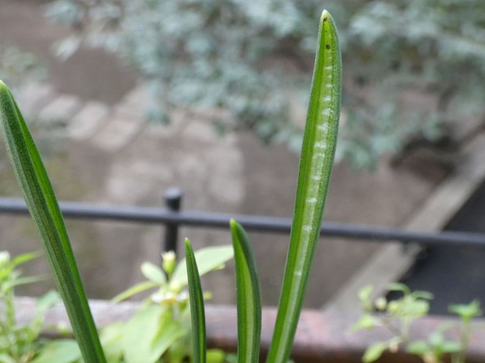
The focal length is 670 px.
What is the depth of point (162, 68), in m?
0.810
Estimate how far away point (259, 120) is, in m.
0.814
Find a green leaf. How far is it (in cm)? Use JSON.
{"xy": [204, 262], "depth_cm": 40.0}
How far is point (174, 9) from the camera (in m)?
0.806
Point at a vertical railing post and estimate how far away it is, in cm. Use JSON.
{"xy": [171, 227], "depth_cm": 54.8}
